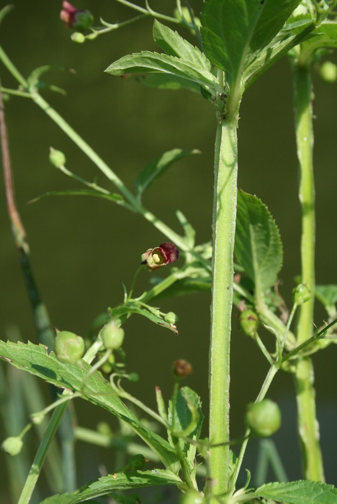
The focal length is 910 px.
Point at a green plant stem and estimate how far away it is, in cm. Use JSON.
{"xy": [306, 276], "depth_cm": 23.5}
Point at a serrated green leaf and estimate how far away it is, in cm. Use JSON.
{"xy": [165, 67], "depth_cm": 17.6}
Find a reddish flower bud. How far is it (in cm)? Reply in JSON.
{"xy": [160, 256], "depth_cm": 19.7}
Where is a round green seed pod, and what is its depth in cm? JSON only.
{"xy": [263, 418], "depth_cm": 15.5}
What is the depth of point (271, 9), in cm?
16.4
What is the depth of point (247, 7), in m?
0.165
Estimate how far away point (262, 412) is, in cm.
15.5
